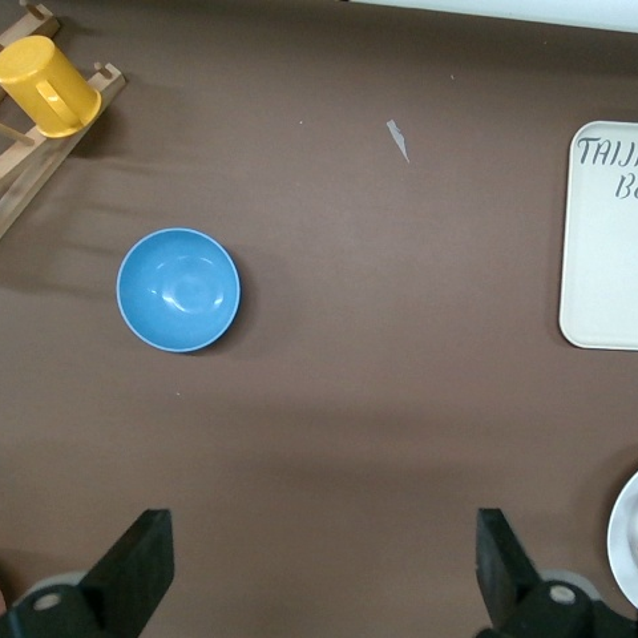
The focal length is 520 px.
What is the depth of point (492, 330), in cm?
61.1
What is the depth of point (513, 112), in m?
0.601
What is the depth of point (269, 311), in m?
0.610
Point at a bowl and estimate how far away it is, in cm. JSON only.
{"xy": [178, 279], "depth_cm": 59.2}
